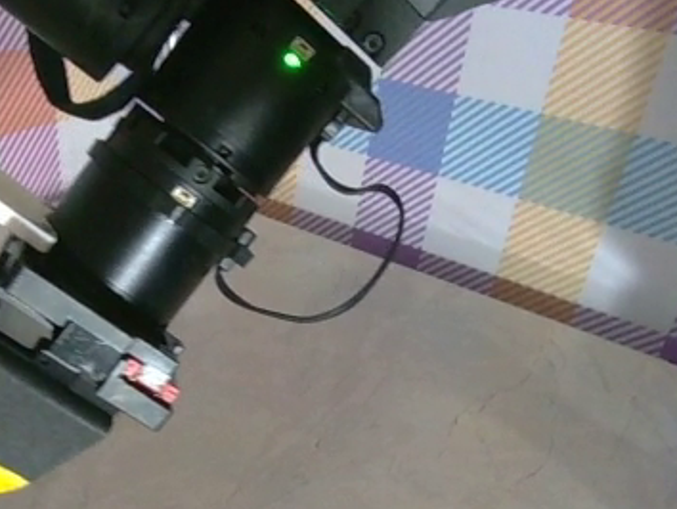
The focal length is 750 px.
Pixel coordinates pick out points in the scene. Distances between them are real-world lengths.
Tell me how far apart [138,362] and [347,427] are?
1.122 ft

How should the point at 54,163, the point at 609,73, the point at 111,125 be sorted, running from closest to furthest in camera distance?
the point at 609,73 → the point at 54,163 → the point at 111,125

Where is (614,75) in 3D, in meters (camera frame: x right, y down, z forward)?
(0.246, -0.159, 0.740)

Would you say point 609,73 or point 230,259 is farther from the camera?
point 609,73

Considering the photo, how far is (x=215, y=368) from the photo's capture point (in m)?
0.590

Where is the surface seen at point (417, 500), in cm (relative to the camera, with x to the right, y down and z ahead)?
(5.1, 16.0, 48.9)

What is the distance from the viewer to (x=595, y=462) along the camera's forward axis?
0.554m

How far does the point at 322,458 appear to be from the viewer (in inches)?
20.15

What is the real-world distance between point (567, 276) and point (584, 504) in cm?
34.0

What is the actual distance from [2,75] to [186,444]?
0.495m

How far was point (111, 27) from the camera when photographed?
0.218m

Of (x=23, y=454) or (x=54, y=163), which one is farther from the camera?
(x=54, y=163)

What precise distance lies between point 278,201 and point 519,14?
36.0cm

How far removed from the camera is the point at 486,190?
0.831m

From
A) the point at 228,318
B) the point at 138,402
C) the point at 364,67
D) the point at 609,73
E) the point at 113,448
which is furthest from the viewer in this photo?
the point at 609,73

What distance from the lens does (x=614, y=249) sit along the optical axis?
783 millimetres

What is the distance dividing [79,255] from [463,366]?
463mm

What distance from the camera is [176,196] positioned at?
234mm

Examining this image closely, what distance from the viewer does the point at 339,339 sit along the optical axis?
0.656 m

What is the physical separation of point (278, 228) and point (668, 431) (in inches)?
17.27

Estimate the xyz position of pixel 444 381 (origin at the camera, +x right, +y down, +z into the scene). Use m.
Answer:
(0.085, 0.104, 0.622)

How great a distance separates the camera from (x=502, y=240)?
839 millimetres
